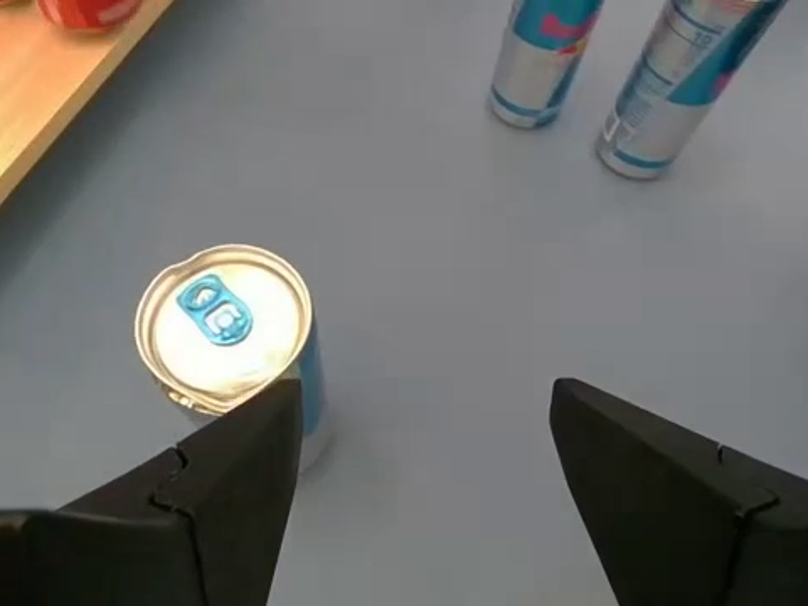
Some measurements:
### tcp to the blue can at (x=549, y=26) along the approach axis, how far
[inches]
10.0 inches

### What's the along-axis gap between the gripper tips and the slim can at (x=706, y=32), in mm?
216 millimeters

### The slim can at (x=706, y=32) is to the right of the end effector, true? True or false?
true

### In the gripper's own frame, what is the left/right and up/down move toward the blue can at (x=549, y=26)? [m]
0.089 meters right and 0.103 meters up

